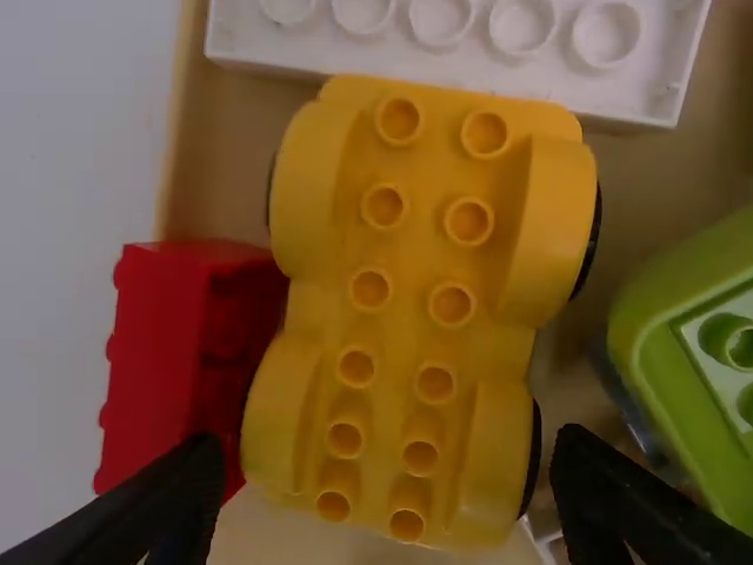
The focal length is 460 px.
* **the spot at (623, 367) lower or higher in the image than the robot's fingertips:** Higher
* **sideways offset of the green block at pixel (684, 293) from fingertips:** Right 4.5 cm
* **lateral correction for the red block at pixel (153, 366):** Left
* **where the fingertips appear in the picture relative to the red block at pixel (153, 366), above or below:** Below
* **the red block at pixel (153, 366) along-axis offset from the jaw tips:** 0.6 cm
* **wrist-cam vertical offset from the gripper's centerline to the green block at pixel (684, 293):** Up 4.1 cm
